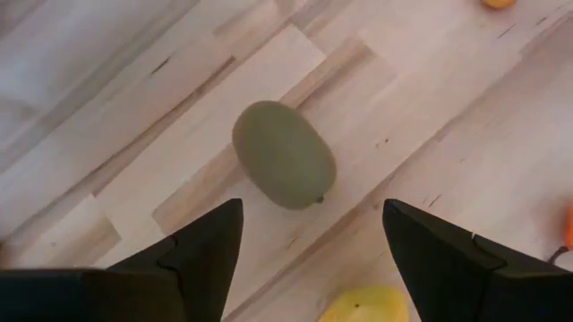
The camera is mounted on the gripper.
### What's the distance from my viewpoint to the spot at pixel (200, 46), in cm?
23.2 cm, roughly.

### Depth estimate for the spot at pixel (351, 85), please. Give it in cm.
It's about 21.0 cm away.

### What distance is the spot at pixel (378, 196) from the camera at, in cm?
Maybe 19.5 cm.

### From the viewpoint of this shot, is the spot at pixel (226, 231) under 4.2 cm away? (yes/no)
No

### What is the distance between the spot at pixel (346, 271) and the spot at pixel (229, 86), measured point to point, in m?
Close to 0.158 m.

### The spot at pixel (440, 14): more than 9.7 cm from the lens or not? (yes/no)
Yes

